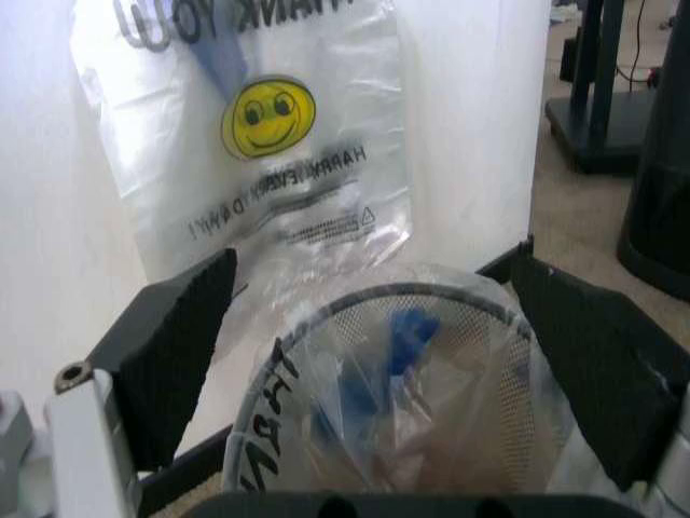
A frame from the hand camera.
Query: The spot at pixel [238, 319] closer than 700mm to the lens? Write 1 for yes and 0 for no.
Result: 1
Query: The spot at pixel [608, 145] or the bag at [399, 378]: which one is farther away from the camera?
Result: The spot at pixel [608, 145]
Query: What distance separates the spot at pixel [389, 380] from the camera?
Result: 32.1cm
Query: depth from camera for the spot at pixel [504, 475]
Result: 28.8cm
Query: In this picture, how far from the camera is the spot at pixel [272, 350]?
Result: 27.3cm
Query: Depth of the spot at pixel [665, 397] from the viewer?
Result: 7.0cm
